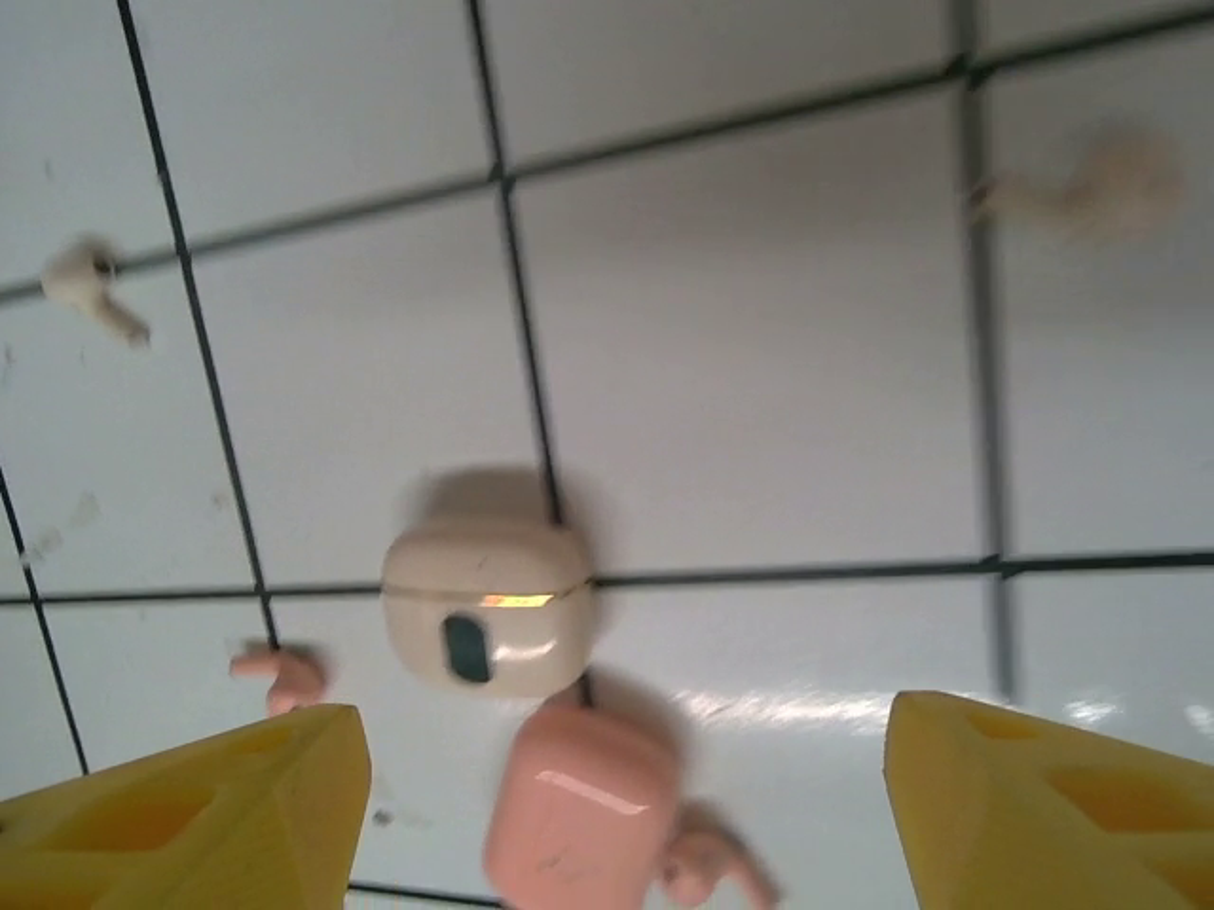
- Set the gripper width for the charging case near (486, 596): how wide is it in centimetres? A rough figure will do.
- 5 cm
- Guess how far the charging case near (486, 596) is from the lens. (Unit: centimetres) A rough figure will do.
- 17 cm
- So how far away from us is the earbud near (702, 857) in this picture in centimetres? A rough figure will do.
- 19 cm
